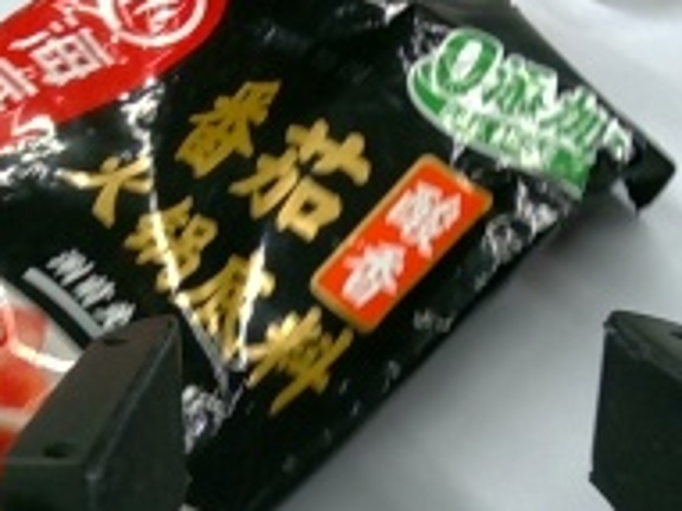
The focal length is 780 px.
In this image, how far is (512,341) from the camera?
155 millimetres

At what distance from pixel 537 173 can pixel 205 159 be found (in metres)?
0.066

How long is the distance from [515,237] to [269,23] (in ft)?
0.250

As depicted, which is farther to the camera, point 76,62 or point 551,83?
point 76,62

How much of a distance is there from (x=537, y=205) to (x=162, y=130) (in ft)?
0.261

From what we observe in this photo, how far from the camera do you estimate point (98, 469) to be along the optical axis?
66 millimetres

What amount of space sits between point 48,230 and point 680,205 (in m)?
0.129

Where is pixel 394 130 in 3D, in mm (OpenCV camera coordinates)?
(10, -23, 149)

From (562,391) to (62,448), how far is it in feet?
0.341

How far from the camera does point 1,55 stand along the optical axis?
180 millimetres

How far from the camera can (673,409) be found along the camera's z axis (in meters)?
0.082

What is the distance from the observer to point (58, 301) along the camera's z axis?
14.5 centimetres

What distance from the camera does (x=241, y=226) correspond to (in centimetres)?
15.0

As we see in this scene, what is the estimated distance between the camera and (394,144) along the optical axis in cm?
14.7

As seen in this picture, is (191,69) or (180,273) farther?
(191,69)

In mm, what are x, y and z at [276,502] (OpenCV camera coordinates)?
(-12, 44, 136)

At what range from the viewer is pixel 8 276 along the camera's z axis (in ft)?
0.483

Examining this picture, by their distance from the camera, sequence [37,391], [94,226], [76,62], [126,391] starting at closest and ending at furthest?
[126,391]
[37,391]
[94,226]
[76,62]

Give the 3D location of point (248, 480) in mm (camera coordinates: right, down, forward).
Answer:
(-16, 39, 133)

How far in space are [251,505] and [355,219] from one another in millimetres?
54

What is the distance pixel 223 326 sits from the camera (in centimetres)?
14.0

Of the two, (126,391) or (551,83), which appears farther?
(551,83)

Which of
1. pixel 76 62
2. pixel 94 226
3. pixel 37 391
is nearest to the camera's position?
pixel 37 391
